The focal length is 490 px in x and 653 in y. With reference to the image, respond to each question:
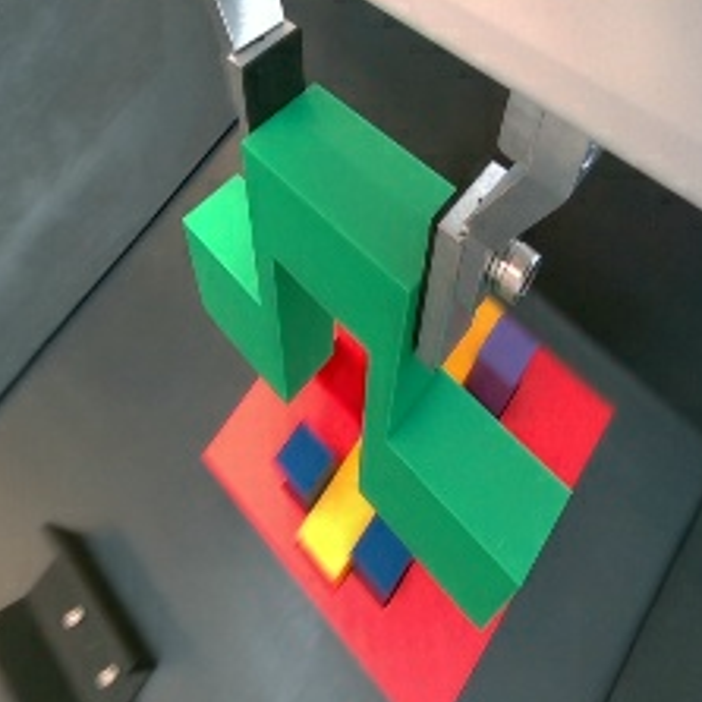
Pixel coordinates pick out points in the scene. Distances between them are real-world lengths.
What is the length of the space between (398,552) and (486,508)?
165 millimetres

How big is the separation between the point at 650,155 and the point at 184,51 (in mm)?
557

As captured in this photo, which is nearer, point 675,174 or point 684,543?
point 675,174

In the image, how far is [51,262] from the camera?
483mm

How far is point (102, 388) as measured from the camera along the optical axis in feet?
1.55

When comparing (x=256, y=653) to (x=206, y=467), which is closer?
(x=256, y=653)

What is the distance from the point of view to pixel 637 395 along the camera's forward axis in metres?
0.44

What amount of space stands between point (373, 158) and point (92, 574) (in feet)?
1.27

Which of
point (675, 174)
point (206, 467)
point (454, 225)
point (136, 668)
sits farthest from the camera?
point (206, 467)

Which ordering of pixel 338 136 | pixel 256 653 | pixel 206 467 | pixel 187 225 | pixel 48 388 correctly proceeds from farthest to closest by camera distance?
pixel 48 388 > pixel 206 467 > pixel 256 653 > pixel 187 225 > pixel 338 136

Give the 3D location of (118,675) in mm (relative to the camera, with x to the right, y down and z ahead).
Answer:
(-191, 200, 389)

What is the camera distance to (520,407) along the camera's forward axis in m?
0.39

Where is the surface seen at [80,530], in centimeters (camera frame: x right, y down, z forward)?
(-24.8, 12.3, 43.3)

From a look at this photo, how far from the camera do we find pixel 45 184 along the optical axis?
473mm

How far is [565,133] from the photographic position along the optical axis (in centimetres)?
8.7

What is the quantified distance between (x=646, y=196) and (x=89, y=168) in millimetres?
503

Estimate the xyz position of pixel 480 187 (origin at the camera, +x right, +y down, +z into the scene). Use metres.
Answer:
(0.028, -0.027, 0.110)

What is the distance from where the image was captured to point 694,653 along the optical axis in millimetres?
352

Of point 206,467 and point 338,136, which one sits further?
point 206,467

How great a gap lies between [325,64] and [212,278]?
379 millimetres

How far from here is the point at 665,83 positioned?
60 mm

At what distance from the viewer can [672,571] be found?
0.39m

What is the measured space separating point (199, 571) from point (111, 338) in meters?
0.20
